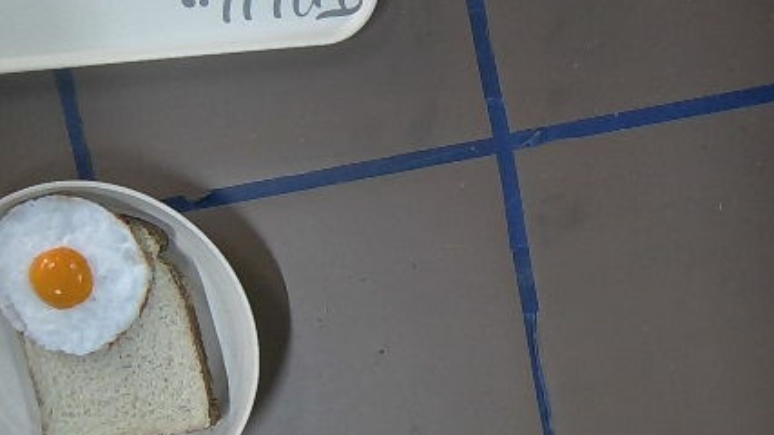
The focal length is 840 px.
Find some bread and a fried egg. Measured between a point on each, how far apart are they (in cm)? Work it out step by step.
Bread: pixel (144, 386), depth ≈ 49.7 cm
Fried egg: pixel (67, 261), depth ≈ 47.4 cm
Gap across the image ≈ 8.2 cm
Depth gap = 49.7 - 47.4 = 2.3 cm
Total distance = √(gap across the image² + depth gap²) = √(8.2² + 2.3²) = 8.5 cm
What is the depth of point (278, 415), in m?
0.515
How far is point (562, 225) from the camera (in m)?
0.491
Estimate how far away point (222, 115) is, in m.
0.489
